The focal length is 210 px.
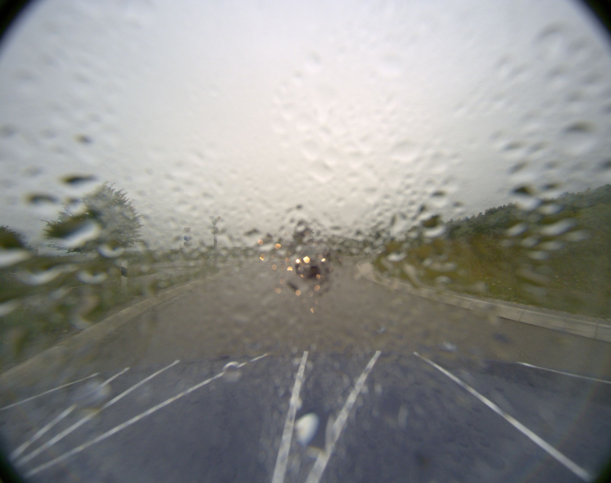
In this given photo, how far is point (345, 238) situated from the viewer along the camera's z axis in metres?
41.3

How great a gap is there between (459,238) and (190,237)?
20.6 metres

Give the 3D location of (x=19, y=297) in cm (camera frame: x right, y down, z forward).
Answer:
(-848, 159, 635)

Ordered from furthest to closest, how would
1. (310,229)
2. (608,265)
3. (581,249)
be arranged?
(310,229) > (581,249) > (608,265)

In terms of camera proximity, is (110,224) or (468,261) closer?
(468,261)

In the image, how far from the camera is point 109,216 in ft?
50.9

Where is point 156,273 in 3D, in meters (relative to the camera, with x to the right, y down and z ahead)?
(-9.84, 1.94, 14.07)

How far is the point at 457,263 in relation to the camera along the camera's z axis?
850cm

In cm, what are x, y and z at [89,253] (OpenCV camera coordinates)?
(-1441, 66, 1421)

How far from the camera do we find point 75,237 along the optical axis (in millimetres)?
12664

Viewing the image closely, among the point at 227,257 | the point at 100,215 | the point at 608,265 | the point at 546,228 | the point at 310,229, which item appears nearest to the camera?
the point at 608,265

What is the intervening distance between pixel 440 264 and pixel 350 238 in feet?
108

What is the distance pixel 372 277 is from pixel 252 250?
3812 centimetres

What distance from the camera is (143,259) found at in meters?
28.5

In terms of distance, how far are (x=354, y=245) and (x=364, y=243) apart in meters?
1.66

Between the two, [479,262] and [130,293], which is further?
[479,262]

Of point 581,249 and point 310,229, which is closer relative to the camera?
point 581,249

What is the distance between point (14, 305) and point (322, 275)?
1020cm

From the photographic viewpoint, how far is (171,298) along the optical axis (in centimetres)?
677

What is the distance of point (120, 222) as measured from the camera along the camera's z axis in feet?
49.0

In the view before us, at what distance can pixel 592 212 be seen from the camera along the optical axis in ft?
33.9

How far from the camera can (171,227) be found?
59.6 feet

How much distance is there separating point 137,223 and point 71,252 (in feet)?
13.7
